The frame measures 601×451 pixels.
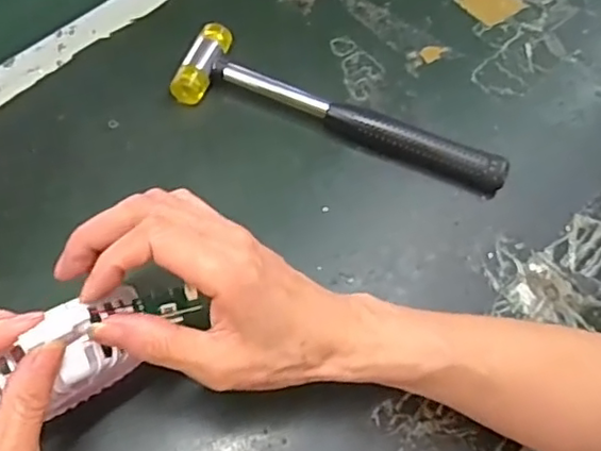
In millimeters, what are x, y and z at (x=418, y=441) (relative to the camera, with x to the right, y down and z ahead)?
(67, 123, 389)

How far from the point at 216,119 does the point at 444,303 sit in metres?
0.202

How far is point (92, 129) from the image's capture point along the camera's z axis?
1.464 feet

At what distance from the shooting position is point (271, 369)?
0.304 metres

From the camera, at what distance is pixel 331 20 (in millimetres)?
514

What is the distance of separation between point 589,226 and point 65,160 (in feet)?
1.188

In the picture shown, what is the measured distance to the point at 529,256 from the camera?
17.62 inches

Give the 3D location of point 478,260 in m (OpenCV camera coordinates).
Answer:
(0.117, 0.022, 0.444)

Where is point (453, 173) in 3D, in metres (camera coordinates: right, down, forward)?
(0.106, -0.037, 0.459)

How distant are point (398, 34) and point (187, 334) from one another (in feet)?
1.071

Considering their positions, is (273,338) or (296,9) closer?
(273,338)

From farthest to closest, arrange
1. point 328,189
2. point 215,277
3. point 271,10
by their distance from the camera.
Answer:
1. point 271,10
2. point 328,189
3. point 215,277

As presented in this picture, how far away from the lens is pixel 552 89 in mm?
507

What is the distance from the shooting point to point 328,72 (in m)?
0.492

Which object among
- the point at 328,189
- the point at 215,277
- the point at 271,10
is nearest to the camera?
the point at 215,277

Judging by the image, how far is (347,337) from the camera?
33.0cm

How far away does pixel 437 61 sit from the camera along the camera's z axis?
50.9cm

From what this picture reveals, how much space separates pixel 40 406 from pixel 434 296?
0.250 meters

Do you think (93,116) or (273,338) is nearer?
(273,338)

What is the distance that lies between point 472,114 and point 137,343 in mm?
316

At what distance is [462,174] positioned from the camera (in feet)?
1.501

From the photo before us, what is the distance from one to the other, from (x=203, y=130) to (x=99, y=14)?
143 millimetres
